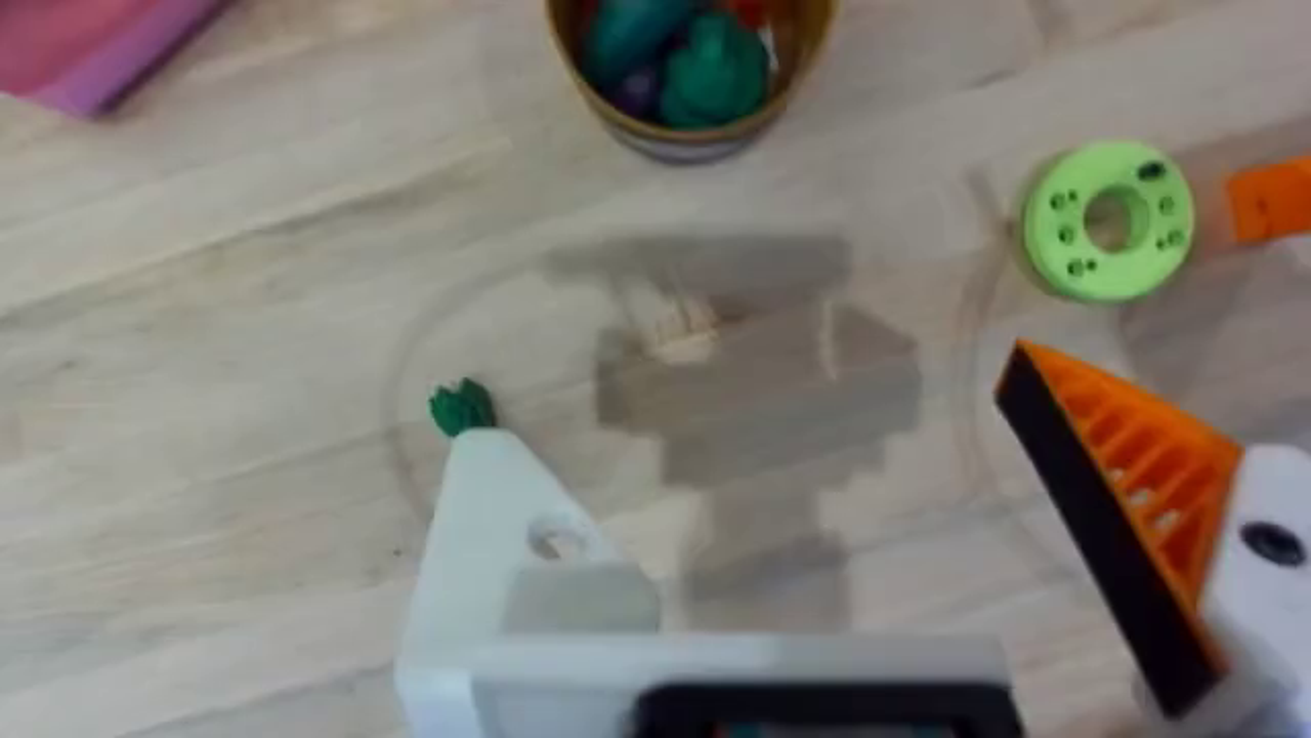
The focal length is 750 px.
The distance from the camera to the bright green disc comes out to 43.5 centimeters.
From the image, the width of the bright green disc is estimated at 9.3 centimeters.
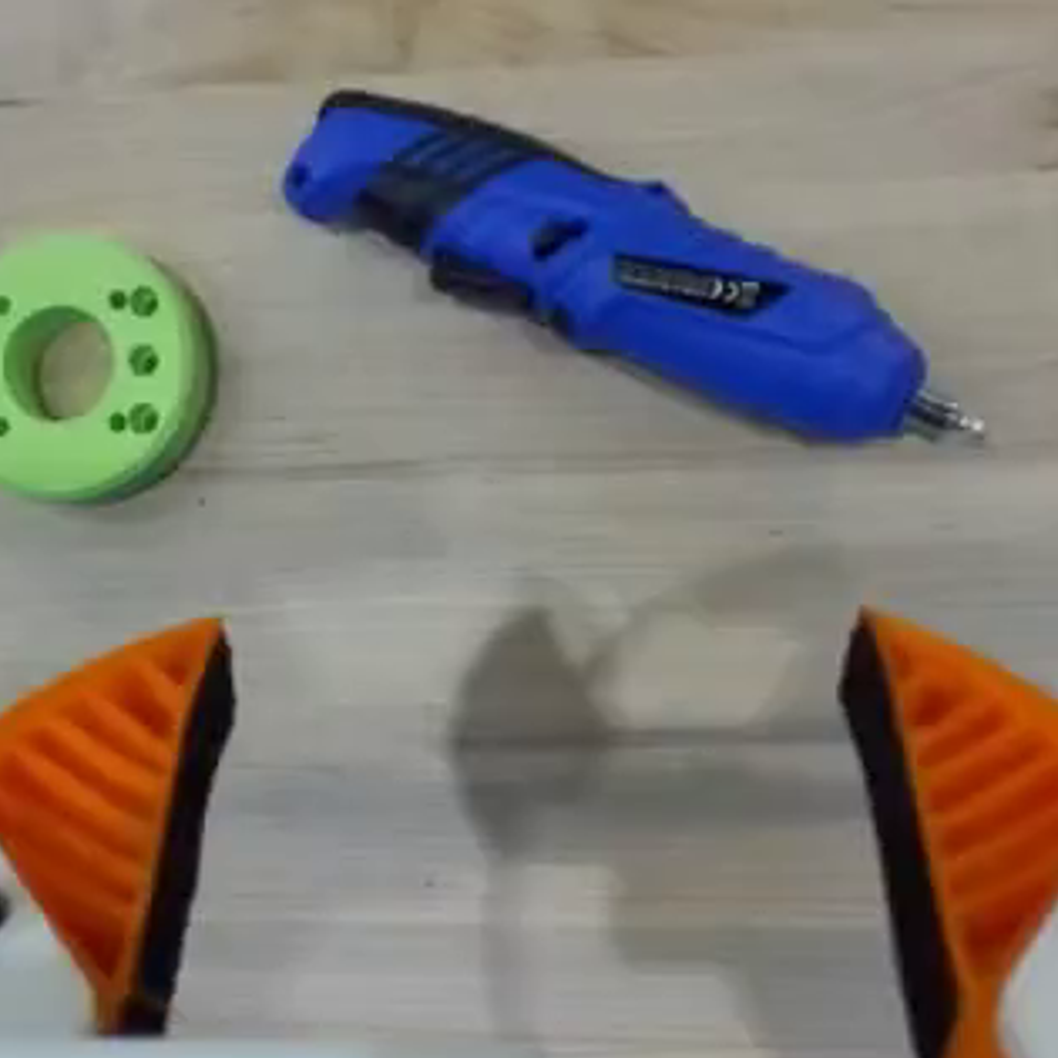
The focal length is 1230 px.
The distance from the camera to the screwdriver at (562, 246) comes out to 36.6 centimeters.
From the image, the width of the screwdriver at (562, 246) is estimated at 5.1 centimeters.
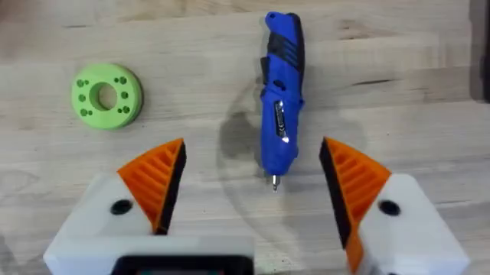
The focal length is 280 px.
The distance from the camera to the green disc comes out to 36.5 centimeters.
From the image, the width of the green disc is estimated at 9.1 centimeters.
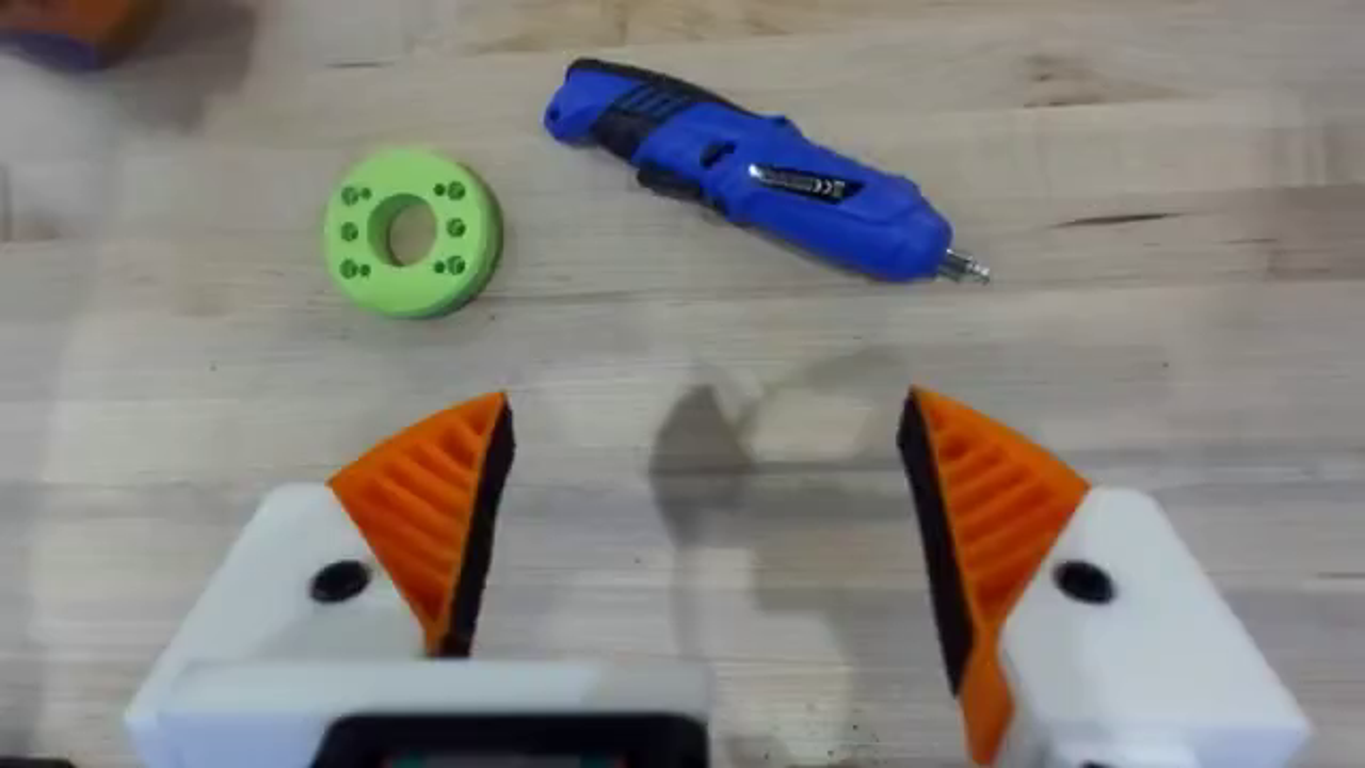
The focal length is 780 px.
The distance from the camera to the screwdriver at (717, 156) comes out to 36.6 centimeters.
